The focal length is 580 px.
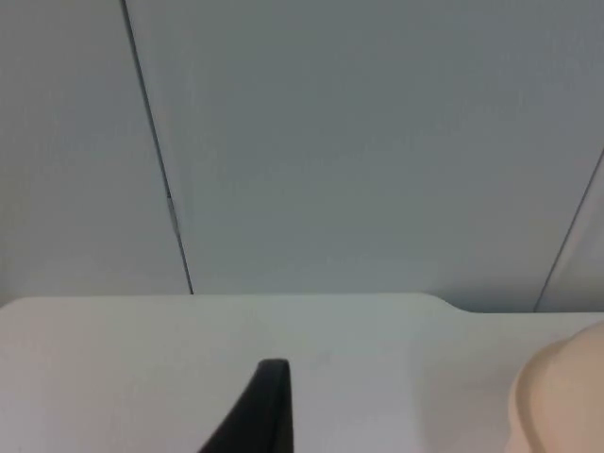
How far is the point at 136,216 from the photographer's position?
572mm

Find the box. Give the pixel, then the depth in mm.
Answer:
(562, 401), 384 mm

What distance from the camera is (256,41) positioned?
1.454ft

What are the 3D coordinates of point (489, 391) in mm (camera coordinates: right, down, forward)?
(181, 152, 574)

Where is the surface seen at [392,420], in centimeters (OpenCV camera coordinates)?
(8.2, 17.3, 54.8)

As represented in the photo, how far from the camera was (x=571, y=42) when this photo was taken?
44.2cm

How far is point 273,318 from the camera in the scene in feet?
2.10

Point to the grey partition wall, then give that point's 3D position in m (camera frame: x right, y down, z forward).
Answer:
(377, 142), at (0.064, -0.084, 0.512)

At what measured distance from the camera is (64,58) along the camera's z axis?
44.9 centimetres

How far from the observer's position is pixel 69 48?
44.4 cm

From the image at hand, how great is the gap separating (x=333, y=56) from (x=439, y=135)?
4.82 inches

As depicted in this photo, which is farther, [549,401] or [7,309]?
[7,309]

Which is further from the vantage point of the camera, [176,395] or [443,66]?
[176,395]

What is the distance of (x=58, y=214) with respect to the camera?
568 mm

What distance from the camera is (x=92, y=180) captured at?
53.8 cm

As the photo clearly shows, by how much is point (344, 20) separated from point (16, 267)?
1.420 feet

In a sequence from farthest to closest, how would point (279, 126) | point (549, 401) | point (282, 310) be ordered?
point (282, 310) > point (279, 126) > point (549, 401)

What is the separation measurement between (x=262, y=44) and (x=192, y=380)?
1.085ft

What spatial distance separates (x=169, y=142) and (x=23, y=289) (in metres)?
0.28
